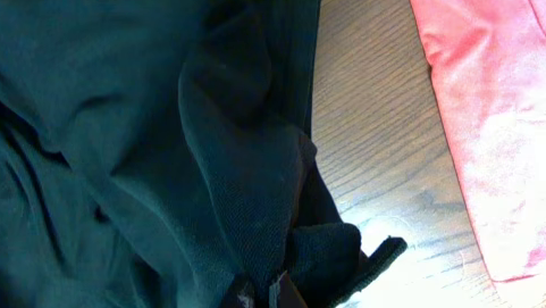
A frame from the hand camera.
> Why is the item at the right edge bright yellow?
It's pinkish red, not yellow.
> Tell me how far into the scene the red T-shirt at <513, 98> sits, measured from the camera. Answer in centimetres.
About 30.7 cm.
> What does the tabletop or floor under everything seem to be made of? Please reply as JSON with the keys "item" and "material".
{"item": "surface", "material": "wood or wood-look laminate"}
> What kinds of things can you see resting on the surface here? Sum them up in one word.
Fabric
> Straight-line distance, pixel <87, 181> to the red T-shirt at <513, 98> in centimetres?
It's about 36.6 cm.
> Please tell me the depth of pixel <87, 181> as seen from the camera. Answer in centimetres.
Around 31.8 cm.
